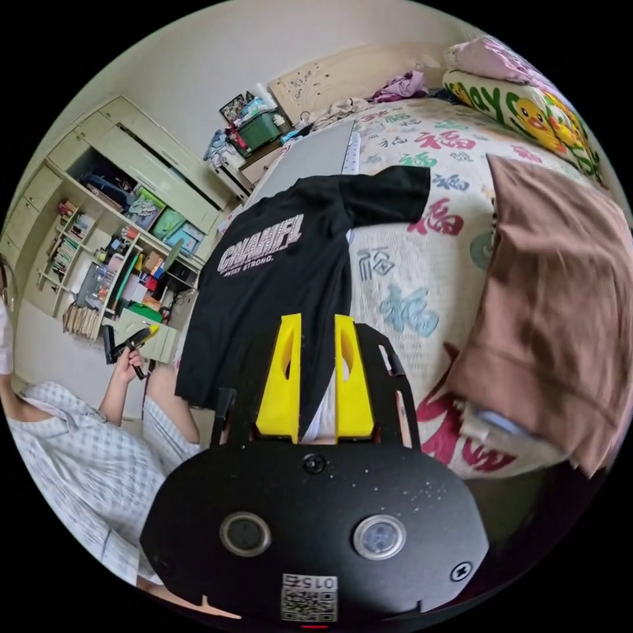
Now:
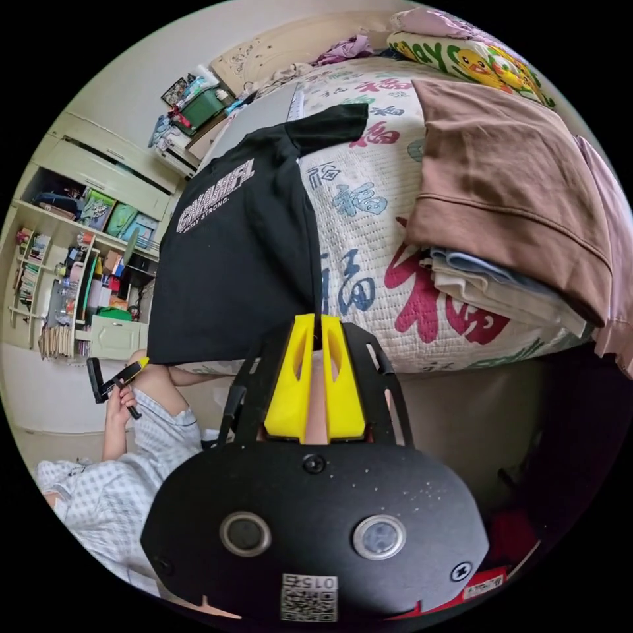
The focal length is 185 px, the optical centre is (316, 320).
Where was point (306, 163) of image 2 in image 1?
[358, 241]
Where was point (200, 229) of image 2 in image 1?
[240, 282]
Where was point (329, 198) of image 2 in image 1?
[377, 300]
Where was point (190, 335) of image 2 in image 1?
[217, 392]
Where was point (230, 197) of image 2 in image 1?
[274, 257]
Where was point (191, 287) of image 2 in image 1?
[224, 346]
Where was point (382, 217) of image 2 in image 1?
[429, 340]
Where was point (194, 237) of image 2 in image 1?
[234, 288]
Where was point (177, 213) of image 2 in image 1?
[221, 246]
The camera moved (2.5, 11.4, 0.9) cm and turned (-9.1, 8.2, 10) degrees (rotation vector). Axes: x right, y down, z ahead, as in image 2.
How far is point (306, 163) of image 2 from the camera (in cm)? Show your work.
In image 1: (358, 241)
Lens distortion: too large to triangulate
Depth: about 31.0 cm
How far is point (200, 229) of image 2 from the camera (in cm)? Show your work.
In image 1: (240, 282)
Lens distortion: too large to triangulate
Depth: about 40.1 cm
